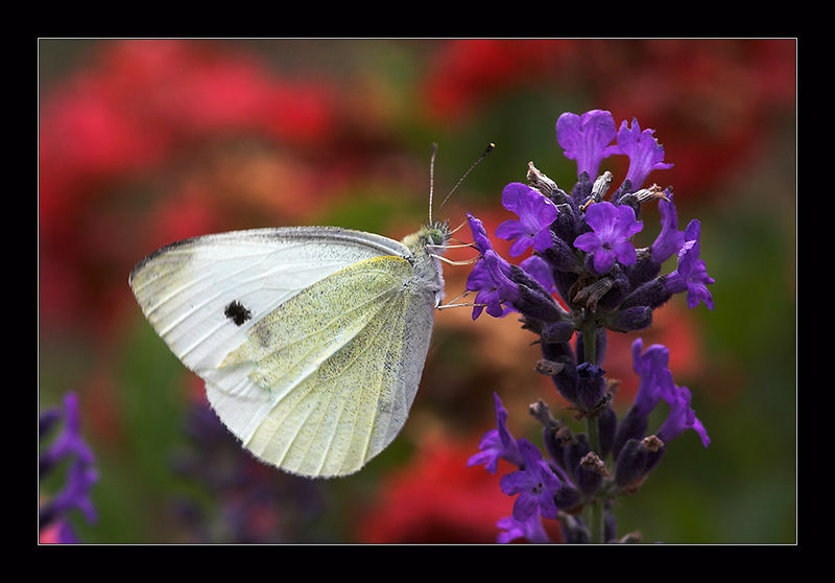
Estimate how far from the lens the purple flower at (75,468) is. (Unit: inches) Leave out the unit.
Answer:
5.2
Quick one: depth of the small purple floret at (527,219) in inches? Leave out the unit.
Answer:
4.3
